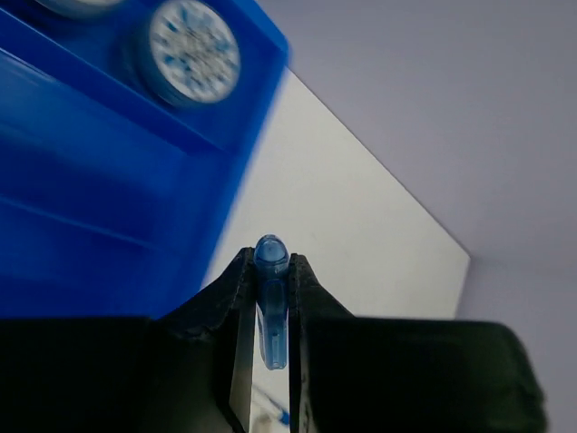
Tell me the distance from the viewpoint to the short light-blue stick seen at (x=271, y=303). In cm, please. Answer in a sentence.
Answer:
Measured from the camera, the short light-blue stick seen at (x=271, y=303) is 12.3 centimetres away.
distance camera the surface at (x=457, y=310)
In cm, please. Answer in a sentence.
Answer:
In camera coordinates, the surface at (x=457, y=310) has a depth of 88.6 centimetres.
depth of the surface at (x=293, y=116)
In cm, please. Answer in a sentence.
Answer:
The surface at (x=293, y=116) appears at a camera distance of 39.5 centimetres.
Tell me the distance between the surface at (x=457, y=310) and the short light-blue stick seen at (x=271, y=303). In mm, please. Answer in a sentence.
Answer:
The actual distance between the surface at (x=457, y=310) and the short light-blue stick seen at (x=271, y=303) is close to 901 millimetres.
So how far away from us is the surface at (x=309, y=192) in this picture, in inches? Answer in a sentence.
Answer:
The surface at (x=309, y=192) lies at roughly 17.0 inches from the camera.
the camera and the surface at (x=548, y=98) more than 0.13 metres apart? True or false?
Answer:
True.
